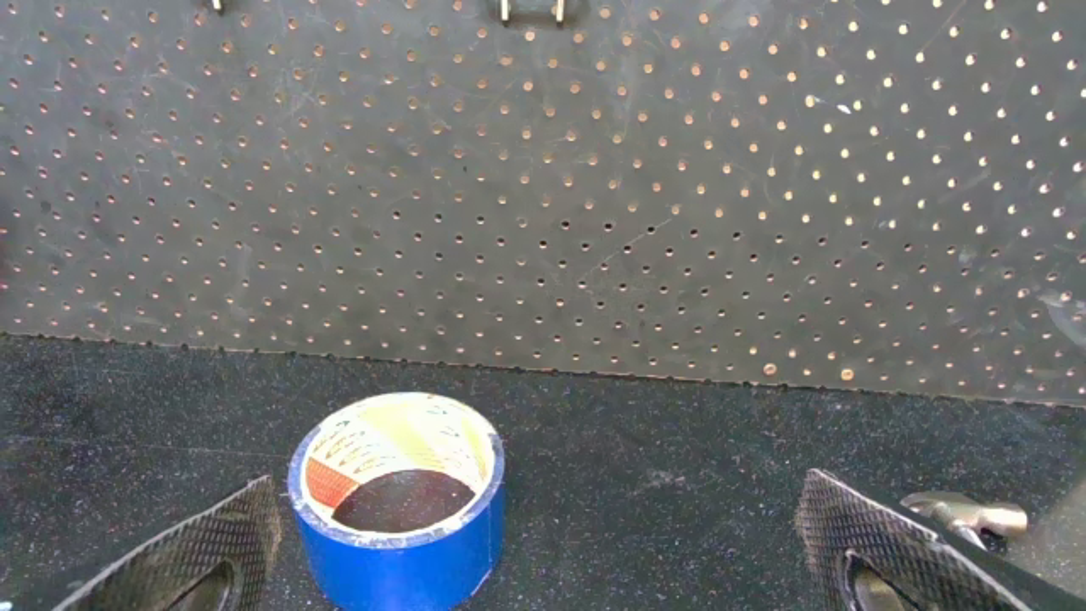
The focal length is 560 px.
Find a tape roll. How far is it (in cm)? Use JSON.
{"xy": [397, 465], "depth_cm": 29.6}
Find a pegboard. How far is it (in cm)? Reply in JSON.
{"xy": [706, 189], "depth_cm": 32.4}
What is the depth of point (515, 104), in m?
0.310
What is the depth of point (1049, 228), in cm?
32.4
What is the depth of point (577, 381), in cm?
37.5
